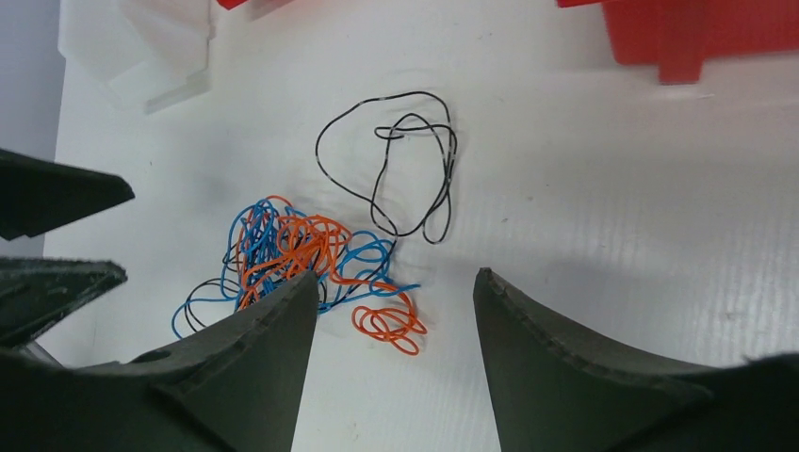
Determine how far the end effector tips are from the red bin at (667, 33). Answer in centimeters.
12.4
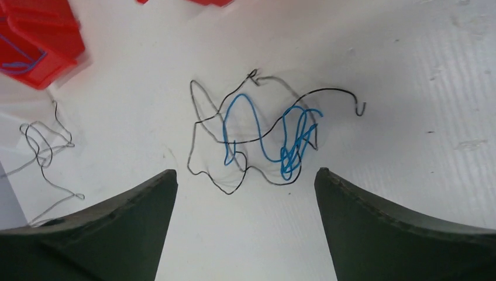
Determine how far the end effector tips are from the red bin at (42, 45). Answer in centimeters.
32.6
